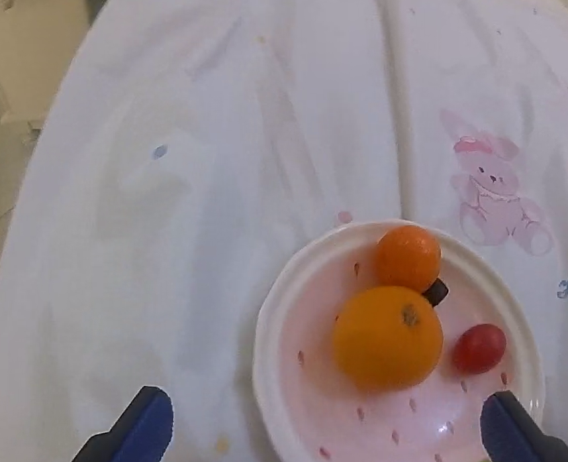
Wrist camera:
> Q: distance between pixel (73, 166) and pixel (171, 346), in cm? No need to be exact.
About 15 cm.
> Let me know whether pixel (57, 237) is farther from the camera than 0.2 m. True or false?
True
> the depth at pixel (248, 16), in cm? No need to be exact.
Maybe 36 cm.
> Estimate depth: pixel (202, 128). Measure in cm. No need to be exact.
Maybe 27 cm.
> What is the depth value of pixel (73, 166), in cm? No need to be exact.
Roughly 25 cm.
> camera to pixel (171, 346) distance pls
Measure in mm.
Around 195 mm.
